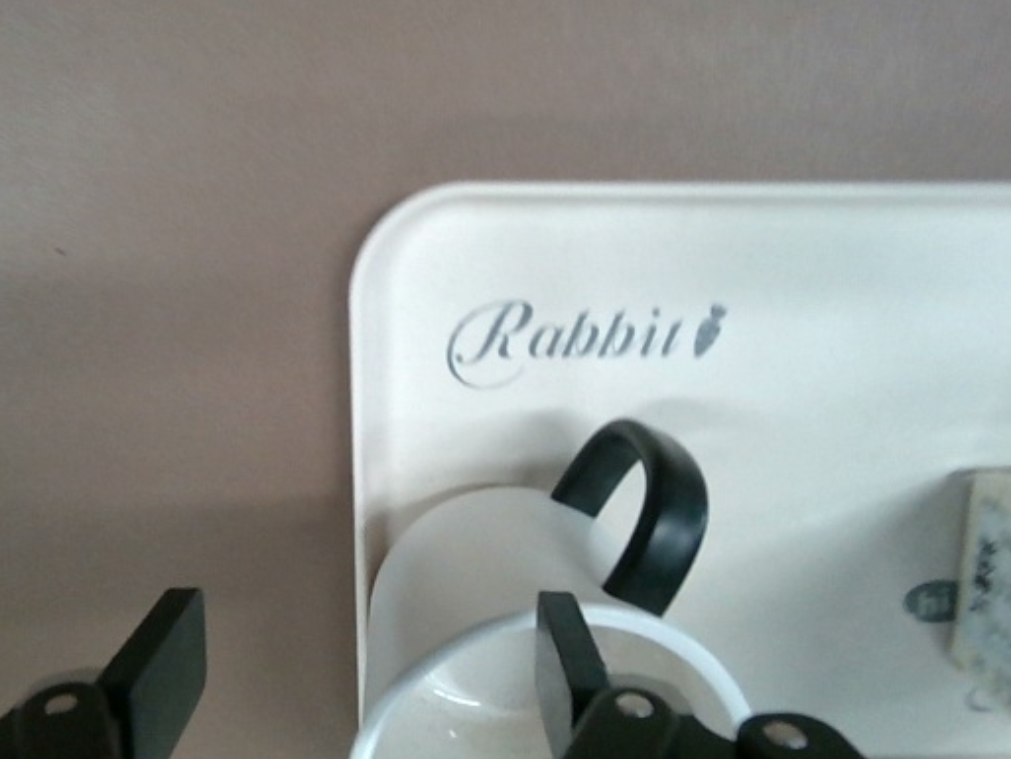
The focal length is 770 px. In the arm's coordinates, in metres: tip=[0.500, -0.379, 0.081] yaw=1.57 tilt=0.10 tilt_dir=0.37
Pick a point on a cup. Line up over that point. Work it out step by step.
Cup: pixel (489, 580)
Where the gripper would land: (374, 510)
Offset right in the image ≈ 0.028 m
Offset up in the image ≈ 0.006 m (as if seen from straight overhead; perspective puts the point's pixel below the landing spot)
Image right, in the arm's axes = (cos(yaw), sin(yaw)) = (cos(1.57), sin(1.57)) = (0.001, 1.000)
Image up, in the arm's axes = (-sin(yaw), cos(yaw)) = (-1.000, 0.001)
Move = offset right × image right + offset up × image up = 0.028 × (0.001, 1.000) + 0.006 × (-1.000, 0.001) = (-0.006, 0.028) m
New position = tip + move = (0.500, -0.379) + (-0.006, 0.028) = (0.494, -0.351) m
Distance to move = √((-0.006)² + 0.028²) = 0.029 m
Lined up to begin with (within 0.02 m)? 0.029 ≥ 0.02, so no
